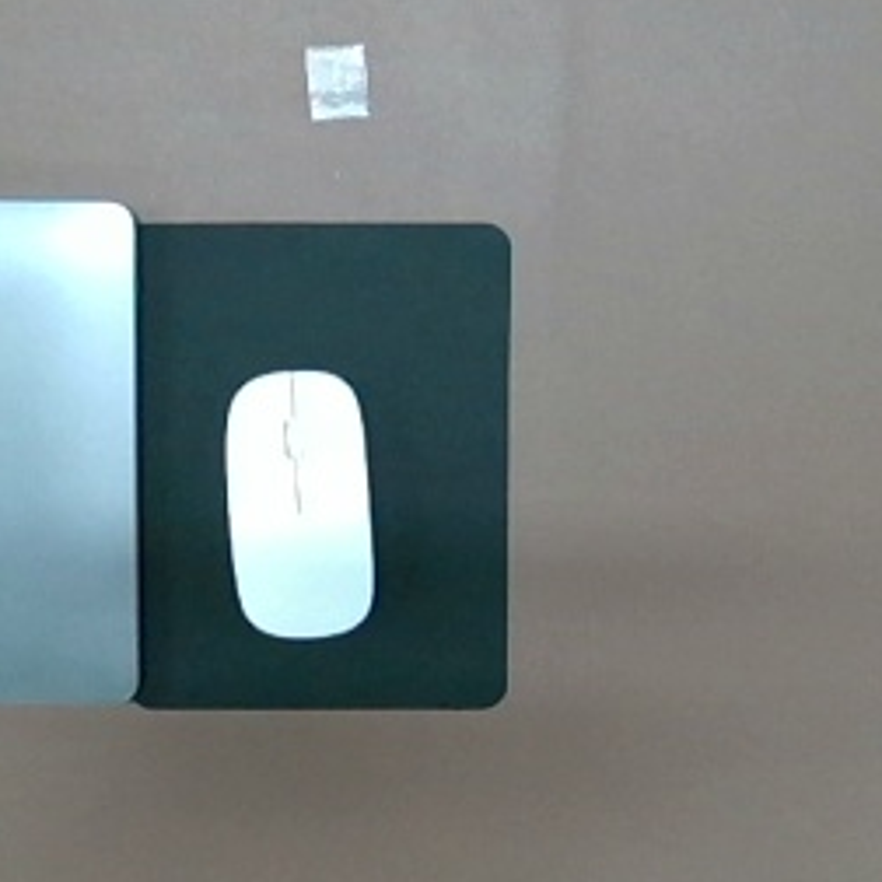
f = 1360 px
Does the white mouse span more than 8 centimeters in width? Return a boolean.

false

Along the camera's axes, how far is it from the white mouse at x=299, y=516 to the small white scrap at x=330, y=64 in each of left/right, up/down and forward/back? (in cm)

right: 1.4 centimeters, then up: 18.4 centimeters, then back: 1.7 centimeters

